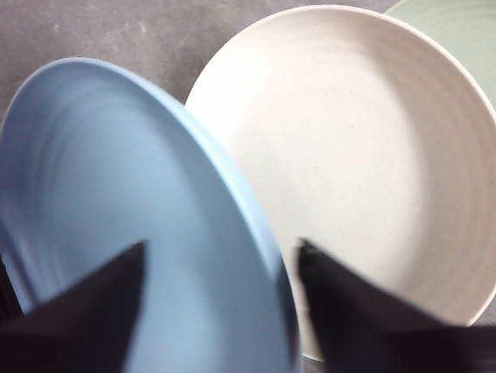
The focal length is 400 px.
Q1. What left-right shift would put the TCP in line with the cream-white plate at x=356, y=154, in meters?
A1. Right by 0.077 meters

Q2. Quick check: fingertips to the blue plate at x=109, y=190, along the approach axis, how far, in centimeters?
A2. 5.5 centimeters

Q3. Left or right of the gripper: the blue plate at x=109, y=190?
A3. Left

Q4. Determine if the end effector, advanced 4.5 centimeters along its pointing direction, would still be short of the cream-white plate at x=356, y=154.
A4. Yes

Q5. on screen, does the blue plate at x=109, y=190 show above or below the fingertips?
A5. Above

